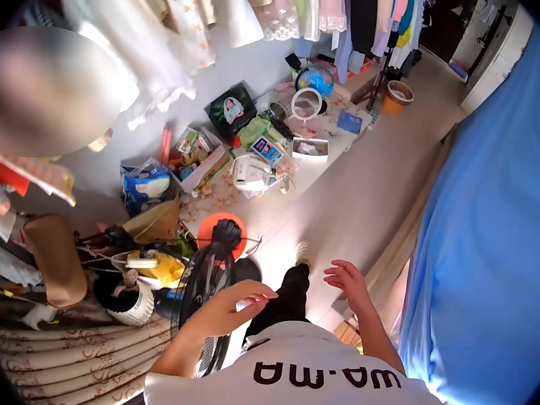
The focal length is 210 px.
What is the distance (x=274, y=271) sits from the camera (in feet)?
3.792

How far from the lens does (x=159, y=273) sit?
0.628m

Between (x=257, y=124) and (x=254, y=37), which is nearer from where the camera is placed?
(x=254, y=37)

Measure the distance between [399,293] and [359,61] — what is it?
3.072 ft

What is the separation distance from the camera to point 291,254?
3.827ft

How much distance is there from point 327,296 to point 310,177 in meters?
0.726

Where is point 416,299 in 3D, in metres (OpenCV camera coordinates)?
(0.430, 0.286, 0.449)

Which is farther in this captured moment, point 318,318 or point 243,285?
point 318,318

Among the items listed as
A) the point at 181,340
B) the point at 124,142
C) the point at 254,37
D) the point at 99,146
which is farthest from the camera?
the point at 124,142

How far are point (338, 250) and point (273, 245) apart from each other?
42.5 centimetres

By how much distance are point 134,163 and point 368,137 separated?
160.0 cm

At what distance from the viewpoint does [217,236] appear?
0.901 meters

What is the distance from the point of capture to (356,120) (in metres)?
1.056

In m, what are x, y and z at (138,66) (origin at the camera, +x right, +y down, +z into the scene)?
(-0.182, -0.186, 0.197)

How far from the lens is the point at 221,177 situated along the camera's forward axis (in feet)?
3.285

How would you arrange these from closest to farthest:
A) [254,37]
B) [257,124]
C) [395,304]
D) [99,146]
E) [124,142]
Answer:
[99,146] → [254,37] → [395,304] → [124,142] → [257,124]

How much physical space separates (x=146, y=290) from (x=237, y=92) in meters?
1.000

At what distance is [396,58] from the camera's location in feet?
3.237

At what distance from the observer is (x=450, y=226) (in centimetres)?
52.1

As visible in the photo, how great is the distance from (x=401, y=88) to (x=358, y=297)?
1757mm

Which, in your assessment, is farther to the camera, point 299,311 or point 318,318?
point 318,318

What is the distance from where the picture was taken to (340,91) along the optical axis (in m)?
1.169

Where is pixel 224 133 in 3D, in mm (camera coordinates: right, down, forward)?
(-235, -358, 1022)
